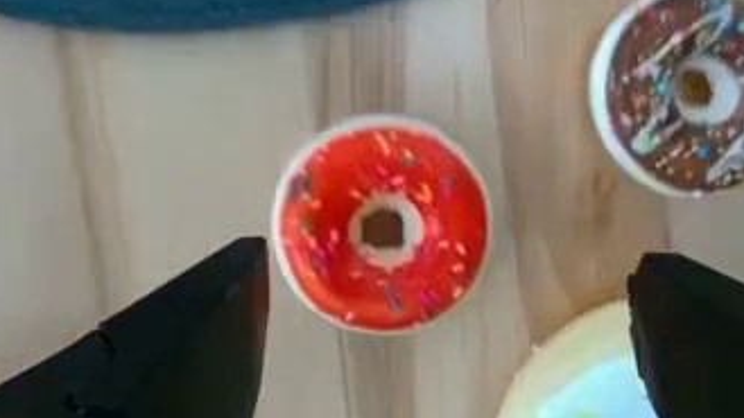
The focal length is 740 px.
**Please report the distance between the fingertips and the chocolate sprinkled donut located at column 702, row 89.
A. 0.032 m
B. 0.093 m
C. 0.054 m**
B. 0.093 m

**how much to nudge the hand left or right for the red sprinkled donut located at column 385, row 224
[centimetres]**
left: 1.1 cm

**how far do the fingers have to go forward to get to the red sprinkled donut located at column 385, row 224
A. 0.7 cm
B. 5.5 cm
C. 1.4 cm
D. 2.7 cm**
B. 5.5 cm

